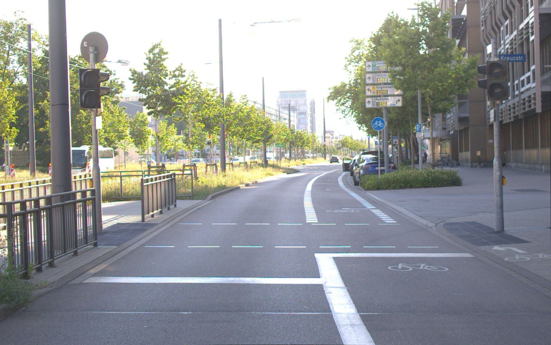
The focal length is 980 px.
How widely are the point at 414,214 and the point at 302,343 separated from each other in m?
16.4

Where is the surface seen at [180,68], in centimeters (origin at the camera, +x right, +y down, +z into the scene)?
(-329, -350, 3456)

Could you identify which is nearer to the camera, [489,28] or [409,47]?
[409,47]

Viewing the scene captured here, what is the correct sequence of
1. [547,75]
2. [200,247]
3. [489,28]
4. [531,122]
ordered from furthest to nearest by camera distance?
[489,28] > [531,122] > [547,75] > [200,247]

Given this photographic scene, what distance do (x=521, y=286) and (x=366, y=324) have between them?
3.14 meters

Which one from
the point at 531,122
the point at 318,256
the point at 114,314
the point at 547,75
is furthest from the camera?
the point at 531,122

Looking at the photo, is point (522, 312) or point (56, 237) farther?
point (56, 237)

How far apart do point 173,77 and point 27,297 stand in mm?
25732

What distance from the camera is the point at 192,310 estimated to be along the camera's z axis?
955cm

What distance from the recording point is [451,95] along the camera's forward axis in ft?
148

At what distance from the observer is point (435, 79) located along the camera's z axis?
143 feet

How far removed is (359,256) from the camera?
14419mm

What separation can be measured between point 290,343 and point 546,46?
45.3 m

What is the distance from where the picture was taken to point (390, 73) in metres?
46.7

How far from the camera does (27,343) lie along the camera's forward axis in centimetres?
789

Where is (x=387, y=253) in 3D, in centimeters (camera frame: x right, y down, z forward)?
(172, 126, 1485)

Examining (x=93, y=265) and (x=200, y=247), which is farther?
(x=200, y=247)

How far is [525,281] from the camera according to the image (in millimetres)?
11777

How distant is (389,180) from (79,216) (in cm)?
3004

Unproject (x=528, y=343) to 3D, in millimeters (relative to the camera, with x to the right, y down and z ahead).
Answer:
(2100, 1422, 8102)

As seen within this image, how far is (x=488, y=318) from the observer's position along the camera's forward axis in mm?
9181

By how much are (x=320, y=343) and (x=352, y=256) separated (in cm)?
654

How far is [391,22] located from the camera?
64.8 meters
